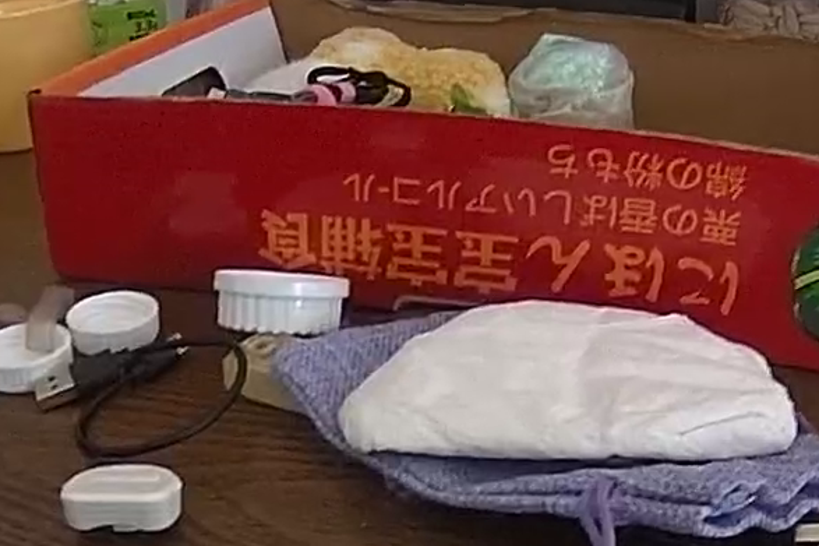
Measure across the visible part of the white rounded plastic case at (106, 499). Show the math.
True size: about 2.9 cm
Opposite edges: (60, 499), (183, 499)
Size in pixels = 183 - 60 = 123 px
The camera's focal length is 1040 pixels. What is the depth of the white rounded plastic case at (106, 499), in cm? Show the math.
Depth = focal length * true size / size in pixels = 1040 * 2.9 / 123 = 24.5 cm
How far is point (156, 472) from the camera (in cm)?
24.5
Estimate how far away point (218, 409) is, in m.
0.288
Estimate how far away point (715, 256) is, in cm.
29.9
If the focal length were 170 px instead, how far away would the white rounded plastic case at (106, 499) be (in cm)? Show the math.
Depth = focal length * true size / size in pixels = 170 * 2.9 / 123 = 4.0 cm
